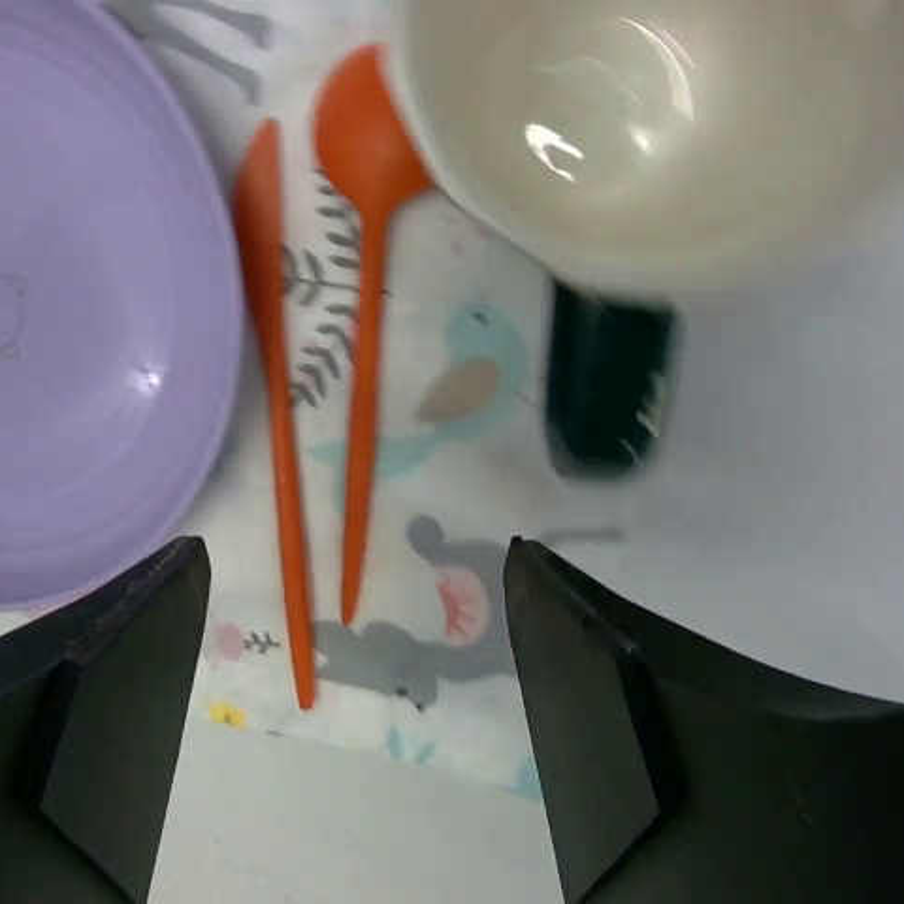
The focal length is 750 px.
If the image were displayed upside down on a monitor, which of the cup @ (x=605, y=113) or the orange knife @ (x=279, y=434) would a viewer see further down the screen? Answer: the cup
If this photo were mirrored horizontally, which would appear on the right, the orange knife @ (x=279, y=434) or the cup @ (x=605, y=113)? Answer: the orange knife
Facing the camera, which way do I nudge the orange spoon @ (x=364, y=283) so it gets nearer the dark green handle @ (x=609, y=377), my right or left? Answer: left
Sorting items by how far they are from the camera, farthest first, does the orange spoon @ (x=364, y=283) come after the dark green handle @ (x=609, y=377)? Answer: no
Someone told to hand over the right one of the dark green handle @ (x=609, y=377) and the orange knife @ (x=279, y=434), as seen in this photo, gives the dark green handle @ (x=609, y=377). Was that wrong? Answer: no
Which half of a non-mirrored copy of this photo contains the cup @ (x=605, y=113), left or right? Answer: right
